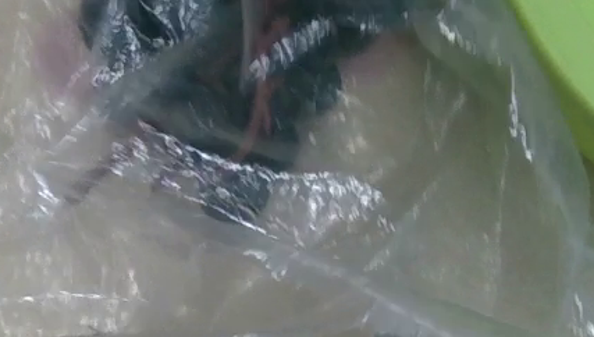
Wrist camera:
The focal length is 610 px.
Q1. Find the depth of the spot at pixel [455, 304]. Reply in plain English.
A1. Depth: 175 mm.

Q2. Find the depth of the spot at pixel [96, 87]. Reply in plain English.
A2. Depth: 160 mm.

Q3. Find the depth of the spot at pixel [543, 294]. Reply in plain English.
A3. Depth: 178 mm.

